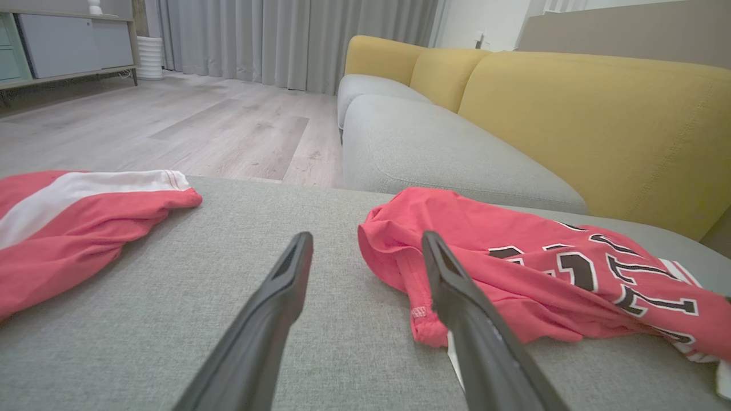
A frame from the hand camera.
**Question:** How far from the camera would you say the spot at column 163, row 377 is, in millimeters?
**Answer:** 147 mm

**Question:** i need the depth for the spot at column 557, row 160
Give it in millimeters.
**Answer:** 823 mm

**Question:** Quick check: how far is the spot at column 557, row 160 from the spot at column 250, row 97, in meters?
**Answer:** 2.507 m

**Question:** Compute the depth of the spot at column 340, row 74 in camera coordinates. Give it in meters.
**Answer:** 3.282 m

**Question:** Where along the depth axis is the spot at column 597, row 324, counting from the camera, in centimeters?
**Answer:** 21.0 cm

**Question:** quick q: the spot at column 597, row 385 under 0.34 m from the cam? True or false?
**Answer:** true

